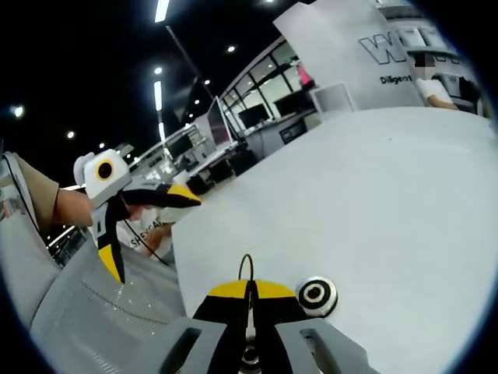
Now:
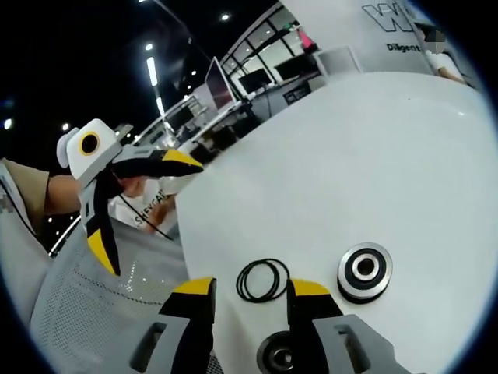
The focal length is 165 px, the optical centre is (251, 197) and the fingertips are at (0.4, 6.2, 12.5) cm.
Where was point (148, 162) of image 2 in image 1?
[154, 193]
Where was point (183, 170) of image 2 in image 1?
[184, 203]
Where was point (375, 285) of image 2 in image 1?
[320, 306]
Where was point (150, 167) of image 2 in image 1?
[156, 198]
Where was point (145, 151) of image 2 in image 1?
[152, 183]
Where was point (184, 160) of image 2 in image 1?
[185, 194]
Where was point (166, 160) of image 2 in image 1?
[170, 193]
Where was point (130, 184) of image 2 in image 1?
[136, 210]
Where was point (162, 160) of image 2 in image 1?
[167, 193]
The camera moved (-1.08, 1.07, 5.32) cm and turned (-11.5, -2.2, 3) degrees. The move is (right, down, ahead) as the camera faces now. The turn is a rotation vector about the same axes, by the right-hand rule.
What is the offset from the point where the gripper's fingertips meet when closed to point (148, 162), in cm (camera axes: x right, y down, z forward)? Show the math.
Match in image 1: (154, 193)
Lens distortion: too large to triangulate
Depth by eye ≈ 15.7 cm
Right of the camera ≈ -11.6 cm
Down from the camera ≈ -4.0 cm
Offset = (right, down, depth) - fingertips = (-11.6, -4.0, 15.7) - (0.4, 6.2, 12.5) = (-12.0, -10.2, 3.2) cm
Would the fingertips close on that exact spot? no
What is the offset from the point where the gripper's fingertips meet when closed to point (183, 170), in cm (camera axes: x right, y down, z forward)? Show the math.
Match in image 1: (184, 203)
Lens distortion: too large to triangulate
Depth by eye ≈ 16.2 cm
Right of the camera ≈ -7.1 cm
Down from the camera ≈ -2.9 cm
Offset = (right, down, depth) - fingertips = (-7.1, -2.9, 16.2) - (0.4, 6.2, 12.5) = (-7.5, -9.1, 3.7) cm
Would the fingertips close on that exact spot? no
